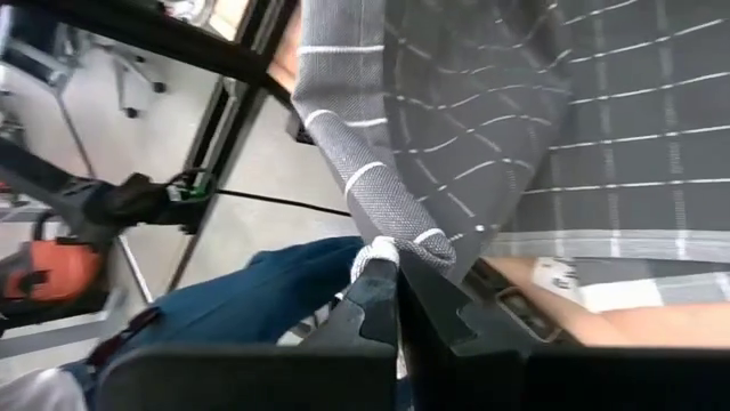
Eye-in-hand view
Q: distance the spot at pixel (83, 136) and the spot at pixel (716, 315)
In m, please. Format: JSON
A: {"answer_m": 3.649}
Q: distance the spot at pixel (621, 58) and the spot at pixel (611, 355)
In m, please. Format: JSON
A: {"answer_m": 0.284}
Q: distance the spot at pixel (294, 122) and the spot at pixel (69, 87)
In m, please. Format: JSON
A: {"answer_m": 3.723}
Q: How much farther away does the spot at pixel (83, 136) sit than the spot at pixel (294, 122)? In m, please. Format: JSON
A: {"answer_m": 2.434}
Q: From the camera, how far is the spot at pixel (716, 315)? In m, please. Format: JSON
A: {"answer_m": 0.216}
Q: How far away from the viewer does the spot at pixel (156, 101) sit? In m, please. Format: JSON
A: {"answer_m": 2.165}
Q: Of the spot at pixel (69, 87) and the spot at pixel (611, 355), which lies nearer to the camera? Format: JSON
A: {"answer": "spot at pixel (611, 355)"}
